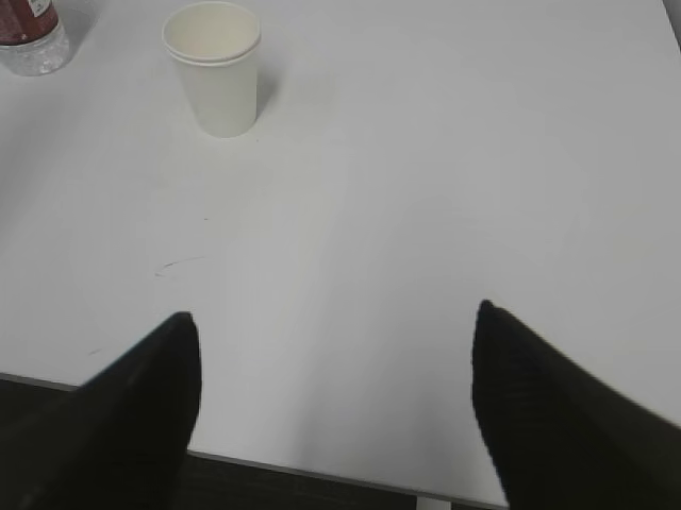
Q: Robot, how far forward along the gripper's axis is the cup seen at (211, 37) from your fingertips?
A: 35.4 centimeters along the approach axis.
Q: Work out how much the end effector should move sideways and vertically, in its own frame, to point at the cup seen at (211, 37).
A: You'd move 9.5 centimeters left and 4.3 centimeters up.
